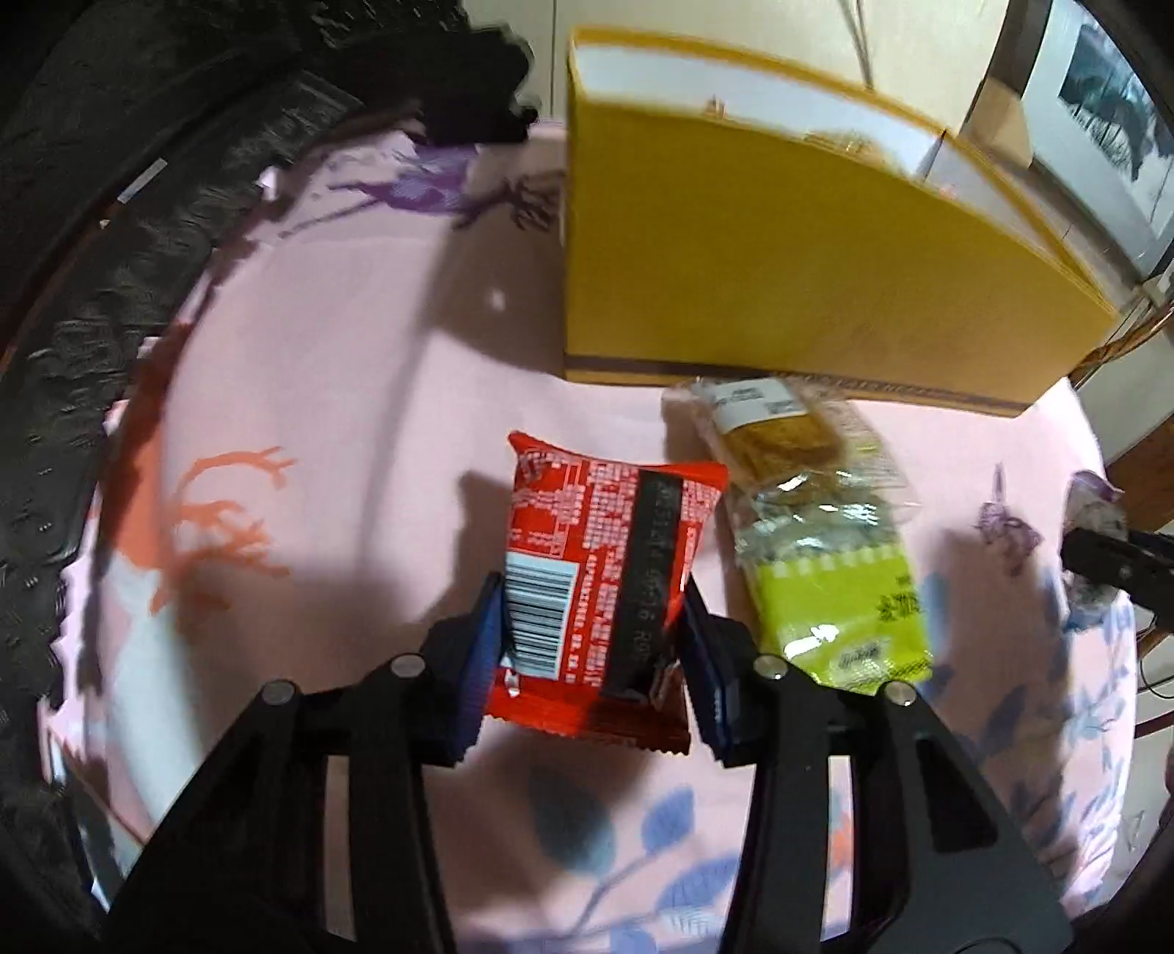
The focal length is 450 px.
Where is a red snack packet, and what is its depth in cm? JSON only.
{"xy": [605, 538], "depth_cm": 11.0}
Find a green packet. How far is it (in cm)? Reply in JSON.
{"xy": [845, 617], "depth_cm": 13.3}
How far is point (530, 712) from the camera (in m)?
0.103
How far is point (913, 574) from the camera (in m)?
0.160
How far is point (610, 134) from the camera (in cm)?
9.4
